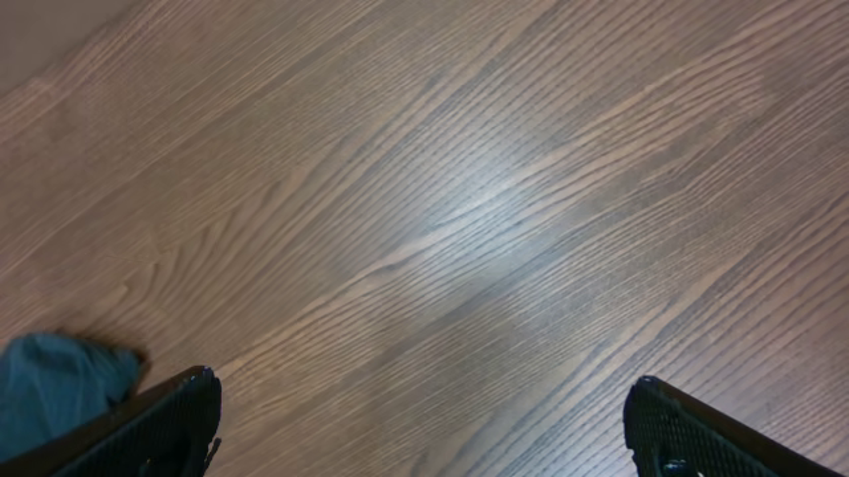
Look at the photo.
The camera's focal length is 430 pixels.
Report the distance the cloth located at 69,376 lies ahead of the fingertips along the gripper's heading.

The cloth located at 69,376: 21.4 cm.

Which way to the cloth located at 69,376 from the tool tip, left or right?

It's left for the cloth located at 69,376.

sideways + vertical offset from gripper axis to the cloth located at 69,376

Go 31.6 cm left and 20.4 cm down.

